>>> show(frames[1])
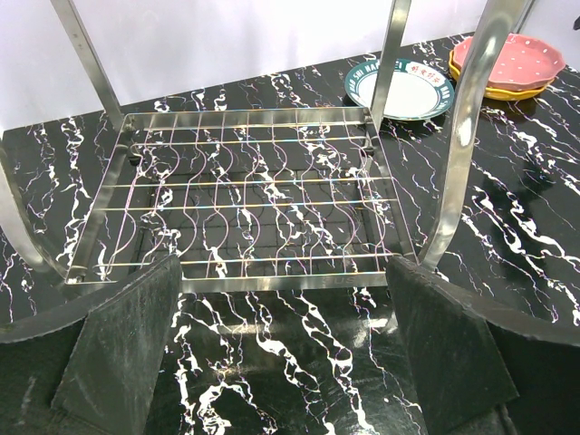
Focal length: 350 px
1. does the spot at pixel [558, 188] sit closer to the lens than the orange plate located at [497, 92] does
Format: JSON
{"value": true}
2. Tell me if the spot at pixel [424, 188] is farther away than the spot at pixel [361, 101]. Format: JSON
{"value": false}
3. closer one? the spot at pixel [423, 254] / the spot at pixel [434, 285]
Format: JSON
{"value": "spot at pixel [434, 285]"}
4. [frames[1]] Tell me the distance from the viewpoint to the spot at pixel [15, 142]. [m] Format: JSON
{"value_m": 0.603}
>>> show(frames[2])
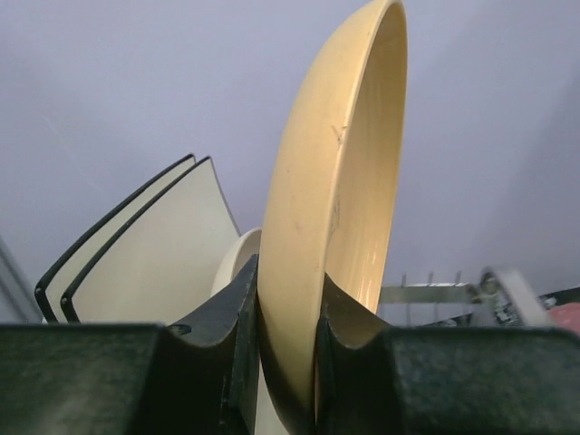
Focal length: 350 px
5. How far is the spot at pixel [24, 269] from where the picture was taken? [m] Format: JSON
{"value_m": 0.571}
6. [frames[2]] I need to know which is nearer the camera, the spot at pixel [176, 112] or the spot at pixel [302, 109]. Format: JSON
{"value": "spot at pixel [302, 109]"}
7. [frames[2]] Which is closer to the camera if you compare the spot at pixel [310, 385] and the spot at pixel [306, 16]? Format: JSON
{"value": "spot at pixel [310, 385]"}
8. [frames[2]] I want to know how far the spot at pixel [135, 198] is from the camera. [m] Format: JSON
{"value_m": 0.272}
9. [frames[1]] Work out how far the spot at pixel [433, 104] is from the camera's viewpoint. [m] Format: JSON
{"value_m": 0.645}
